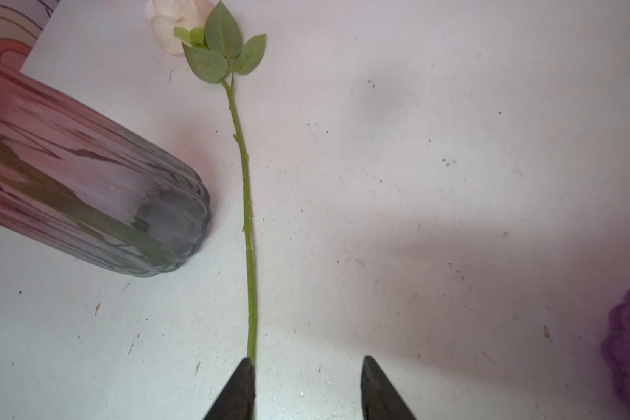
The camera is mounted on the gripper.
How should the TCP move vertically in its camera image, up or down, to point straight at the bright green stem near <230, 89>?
Camera frame says up.

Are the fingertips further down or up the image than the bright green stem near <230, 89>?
The fingertips are further down in the image.

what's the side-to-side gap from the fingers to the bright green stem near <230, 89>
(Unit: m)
My estimate is 0.076m left.

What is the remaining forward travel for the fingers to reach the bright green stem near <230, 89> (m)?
Something like 0.256m.

